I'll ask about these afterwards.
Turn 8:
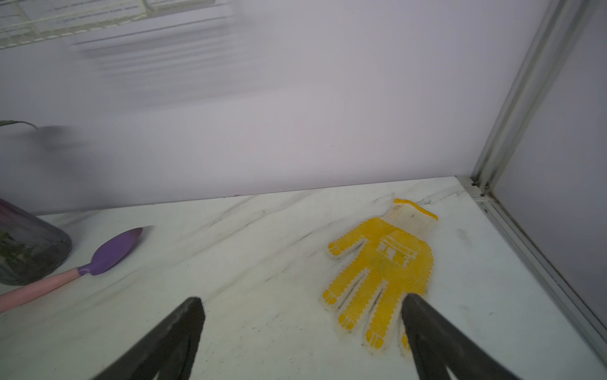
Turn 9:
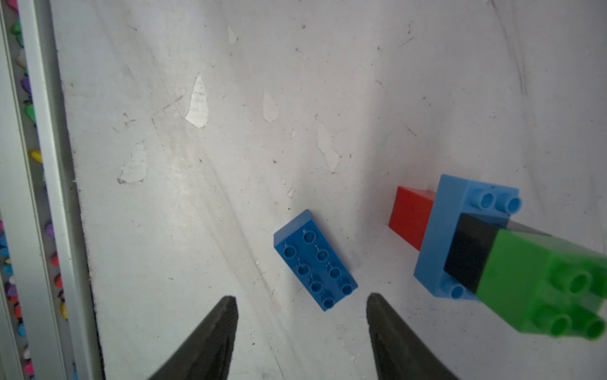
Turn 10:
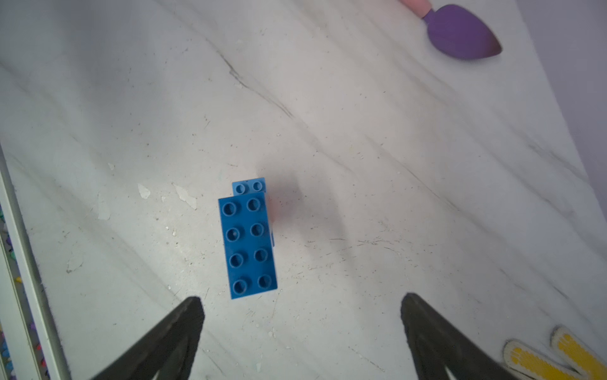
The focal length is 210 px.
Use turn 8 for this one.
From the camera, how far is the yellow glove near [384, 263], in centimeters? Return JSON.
{"answer_cm": 32.1}
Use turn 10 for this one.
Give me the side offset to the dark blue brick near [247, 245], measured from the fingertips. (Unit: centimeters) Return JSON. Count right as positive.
{"right_cm": -3.7}
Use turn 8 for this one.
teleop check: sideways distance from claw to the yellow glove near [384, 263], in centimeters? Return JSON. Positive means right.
{"right_cm": 12.6}
